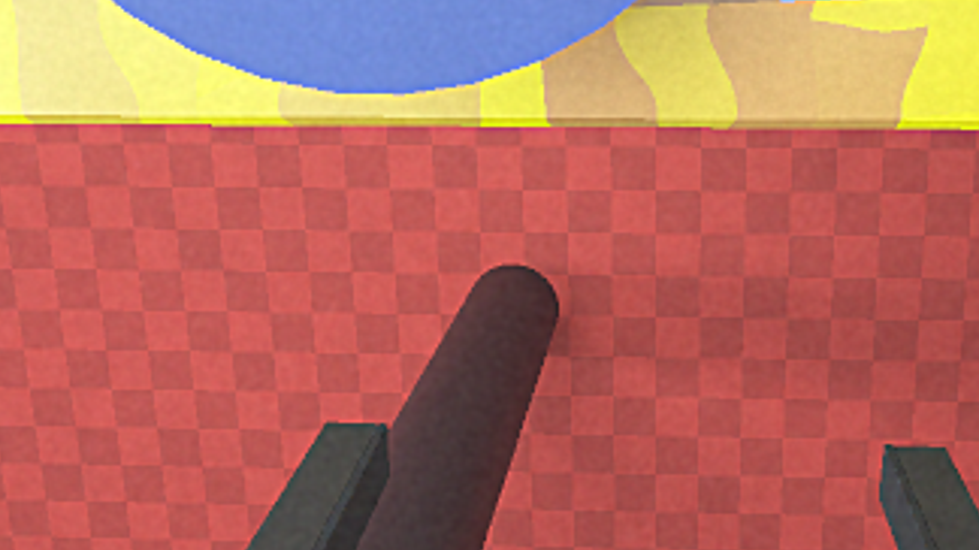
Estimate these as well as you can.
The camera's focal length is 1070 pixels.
point (x=25, y=83) lateral position vs fingertips (centimeters) = 11.1 left
measured depth of point (x=25, y=83) (centimeters) = 19.4
